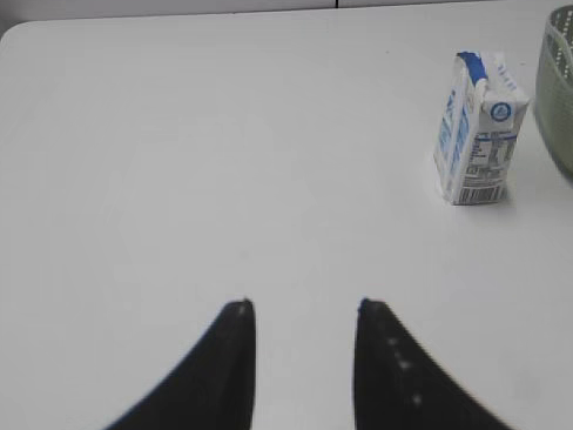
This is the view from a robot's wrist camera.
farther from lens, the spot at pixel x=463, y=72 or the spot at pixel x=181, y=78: The spot at pixel x=181, y=78.
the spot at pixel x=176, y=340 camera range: 380 millimetres.
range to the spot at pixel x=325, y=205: 459 millimetres.
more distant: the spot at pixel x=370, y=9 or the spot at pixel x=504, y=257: The spot at pixel x=370, y=9.
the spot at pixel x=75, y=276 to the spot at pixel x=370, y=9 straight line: 464 millimetres.
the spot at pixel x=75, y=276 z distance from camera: 415 millimetres.
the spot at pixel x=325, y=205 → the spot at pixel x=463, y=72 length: 143 millimetres.
